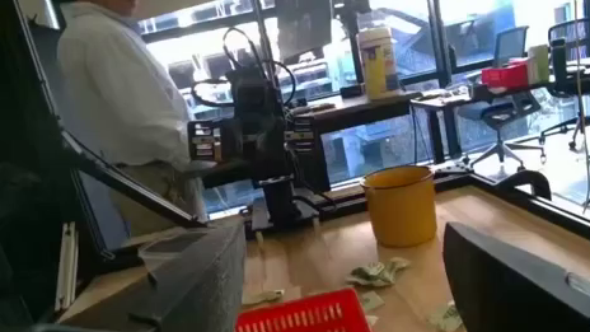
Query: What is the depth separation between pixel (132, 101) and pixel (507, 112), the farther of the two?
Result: About 210.8 centimetres.
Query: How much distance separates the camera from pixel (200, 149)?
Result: About 60.2 centimetres.
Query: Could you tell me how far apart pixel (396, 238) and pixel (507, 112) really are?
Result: About 297.6 centimetres.
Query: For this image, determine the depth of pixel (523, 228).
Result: About 55.9 centimetres.
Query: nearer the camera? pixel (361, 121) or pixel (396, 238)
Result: Pixel (396, 238).
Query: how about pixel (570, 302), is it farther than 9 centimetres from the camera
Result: No.
